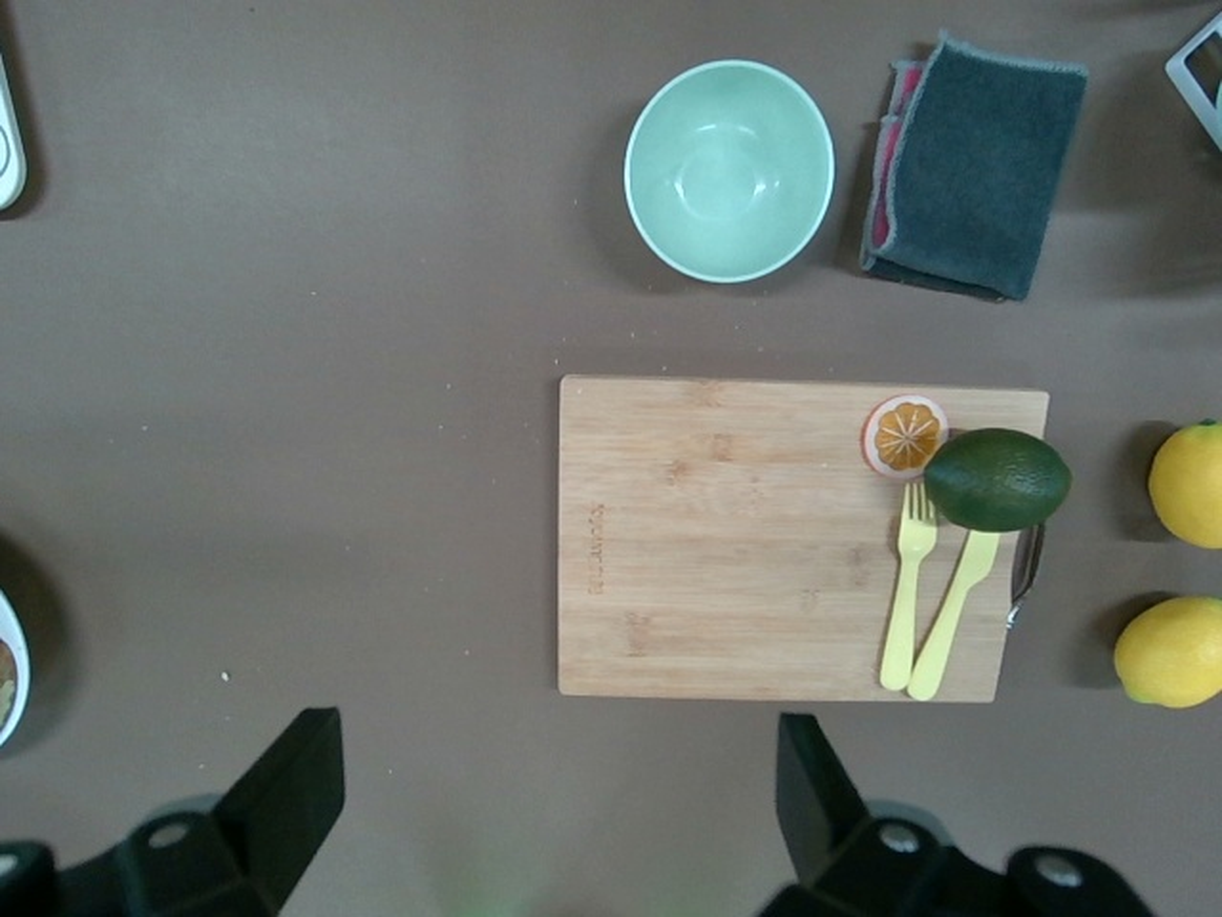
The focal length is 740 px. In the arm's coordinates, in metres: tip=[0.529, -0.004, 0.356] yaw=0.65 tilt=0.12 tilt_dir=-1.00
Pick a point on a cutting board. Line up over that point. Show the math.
Cutting board: pixel (728, 520)
Spot straight below the gripper: (599, 431)
Offset right in the picture ≈ 0.090 m
Offset up in the picture ≈ -0.063 m
Picture right, in the arm's axes = (cos(yaw), sin(yaw)) = (cos(0.65), sin(0.65)) = (0.796, 0.605)
Picture up, in the arm's axes = (-sin(yaw), cos(yaw)) = (-0.605, 0.796)
Move = offset right × picture right + offset up × picture up = 0.090 × (0.796, 0.605) + (-0.063) × (-0.605, 0.796) = (0.110, 0.004) m
Target = tip + move = (0.529, -0.004) + (0.110, 0.004) = (0.639, 0.000) m
Length of the move = √(0.110² + 0.004²) = 0.110 m
Lined up before the move (within 0.02 m)? 0.110 ≥ 0.02, so no
